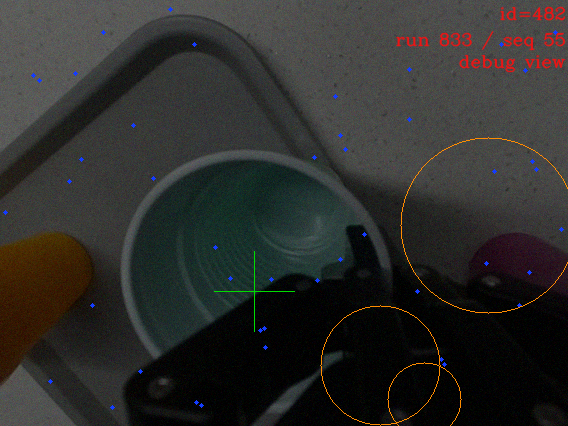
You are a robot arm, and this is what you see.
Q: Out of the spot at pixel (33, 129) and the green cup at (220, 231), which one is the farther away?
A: spot at pixel (33, 129)
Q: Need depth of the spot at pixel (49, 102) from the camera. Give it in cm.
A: 30.6
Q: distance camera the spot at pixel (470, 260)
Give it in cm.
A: 29.6
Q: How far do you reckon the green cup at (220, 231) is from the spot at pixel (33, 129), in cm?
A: 17.3
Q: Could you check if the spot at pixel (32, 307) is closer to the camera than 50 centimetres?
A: yes
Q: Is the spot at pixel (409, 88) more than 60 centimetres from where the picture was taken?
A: no
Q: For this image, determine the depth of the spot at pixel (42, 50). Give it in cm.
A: 29.6
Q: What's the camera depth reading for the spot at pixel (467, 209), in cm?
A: 28.6
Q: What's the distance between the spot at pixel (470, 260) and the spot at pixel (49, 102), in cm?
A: 31.4
